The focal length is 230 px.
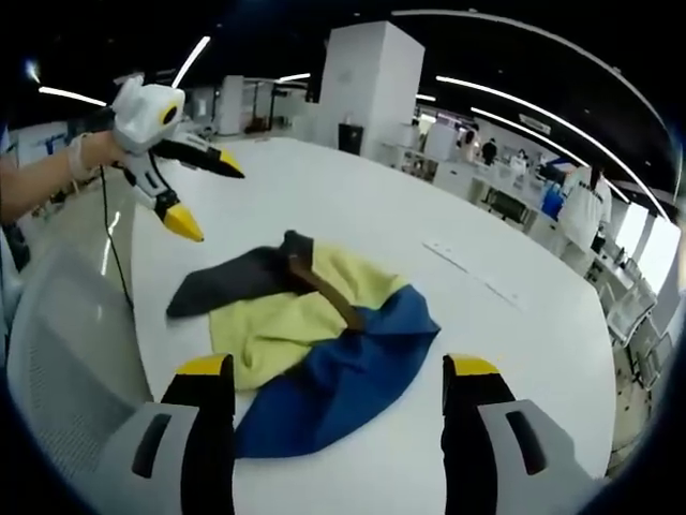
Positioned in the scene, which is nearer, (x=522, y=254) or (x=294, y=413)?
(x=294, y=413)

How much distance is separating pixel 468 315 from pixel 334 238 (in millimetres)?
304

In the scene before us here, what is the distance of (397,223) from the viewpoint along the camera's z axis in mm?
577

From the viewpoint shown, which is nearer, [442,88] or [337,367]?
[337,367]

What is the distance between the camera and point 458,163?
2.160m

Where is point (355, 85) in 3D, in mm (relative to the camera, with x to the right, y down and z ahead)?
(227, -2293, 2370)

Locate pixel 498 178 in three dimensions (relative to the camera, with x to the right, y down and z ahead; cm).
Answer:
(158.2, -78.4, 172.6)

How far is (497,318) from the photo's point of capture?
1.105ft

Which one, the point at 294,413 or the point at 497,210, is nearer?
the point at 294,413

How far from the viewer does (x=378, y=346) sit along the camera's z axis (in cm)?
24.9

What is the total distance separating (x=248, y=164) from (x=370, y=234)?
2.299 ft

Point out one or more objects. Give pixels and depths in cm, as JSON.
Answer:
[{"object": "garment", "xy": [311, 333], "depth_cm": 24.6}]

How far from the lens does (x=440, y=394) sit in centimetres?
22.1

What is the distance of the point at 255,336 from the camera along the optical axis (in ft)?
0.765

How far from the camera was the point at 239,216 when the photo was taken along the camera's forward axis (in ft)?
1.643

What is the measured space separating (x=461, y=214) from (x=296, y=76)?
666.1 cm

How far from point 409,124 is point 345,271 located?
2641 mm

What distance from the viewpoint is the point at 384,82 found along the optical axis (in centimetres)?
222.2
